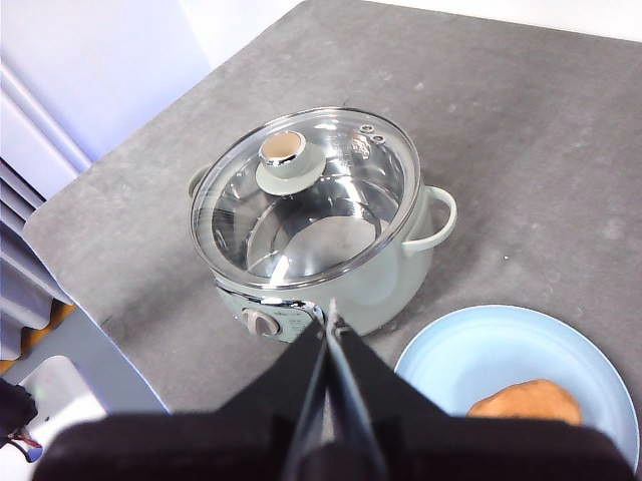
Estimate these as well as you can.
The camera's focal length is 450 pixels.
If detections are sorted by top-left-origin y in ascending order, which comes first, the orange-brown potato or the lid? the lid
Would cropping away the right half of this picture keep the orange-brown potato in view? no
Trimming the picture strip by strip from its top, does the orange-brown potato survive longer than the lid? yes
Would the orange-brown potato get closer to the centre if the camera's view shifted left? no
